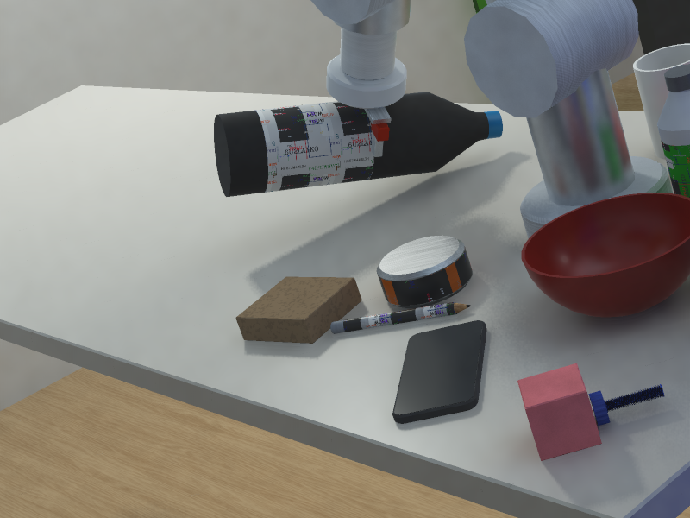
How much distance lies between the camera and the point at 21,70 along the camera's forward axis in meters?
3.62

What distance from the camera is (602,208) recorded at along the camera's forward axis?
1.33 meters

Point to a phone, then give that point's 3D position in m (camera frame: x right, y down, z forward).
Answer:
[441,372], at (0.078, 0.092, 1.248)

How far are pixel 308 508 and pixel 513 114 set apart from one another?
5.307 ft

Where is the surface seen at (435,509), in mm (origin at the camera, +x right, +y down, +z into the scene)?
(162, 445, 2724)

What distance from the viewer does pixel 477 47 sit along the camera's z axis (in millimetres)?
1373

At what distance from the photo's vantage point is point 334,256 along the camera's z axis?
157.6cm

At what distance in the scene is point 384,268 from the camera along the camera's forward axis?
1412 mm

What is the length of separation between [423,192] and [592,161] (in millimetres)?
313

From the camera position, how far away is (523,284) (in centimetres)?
137.2

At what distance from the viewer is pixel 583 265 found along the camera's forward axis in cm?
132.6

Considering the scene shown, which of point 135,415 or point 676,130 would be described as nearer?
point 676,130

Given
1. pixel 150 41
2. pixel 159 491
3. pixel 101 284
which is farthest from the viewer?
pixel 150 41

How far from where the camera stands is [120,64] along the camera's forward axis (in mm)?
3745

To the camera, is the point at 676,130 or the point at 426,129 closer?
the point at 676,130

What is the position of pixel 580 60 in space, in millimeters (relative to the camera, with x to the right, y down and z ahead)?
(205, -172, 1335)

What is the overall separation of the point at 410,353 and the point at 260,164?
37.3cm

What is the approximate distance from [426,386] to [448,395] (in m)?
0.03

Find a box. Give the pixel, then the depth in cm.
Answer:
(298, 309), 141.3 cm
